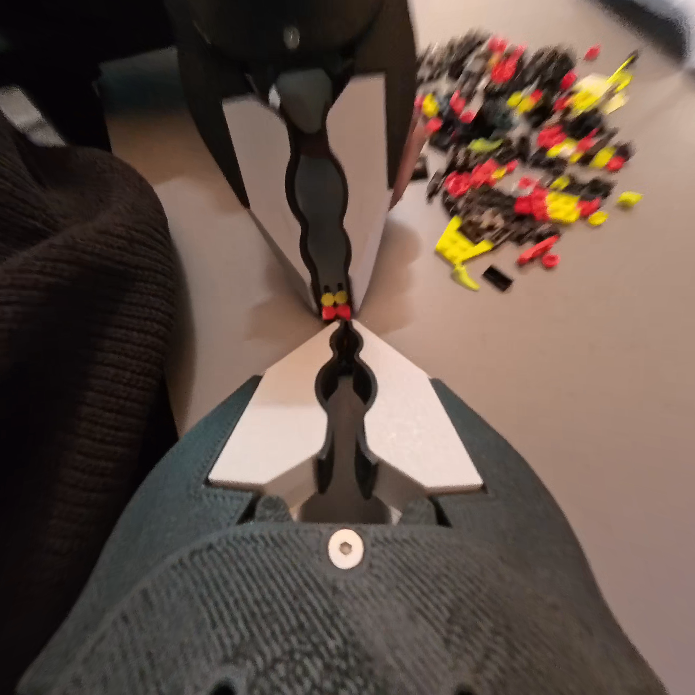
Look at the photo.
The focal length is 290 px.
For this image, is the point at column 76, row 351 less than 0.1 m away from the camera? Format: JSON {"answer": false}
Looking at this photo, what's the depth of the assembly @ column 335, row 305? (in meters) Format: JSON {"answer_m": 0.172}
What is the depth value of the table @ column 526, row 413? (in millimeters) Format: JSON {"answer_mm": 149}
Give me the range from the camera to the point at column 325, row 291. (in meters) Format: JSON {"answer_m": 0.178}
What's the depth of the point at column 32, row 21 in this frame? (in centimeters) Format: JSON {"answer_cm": 20.8}
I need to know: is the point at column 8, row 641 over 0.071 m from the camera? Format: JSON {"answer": true}
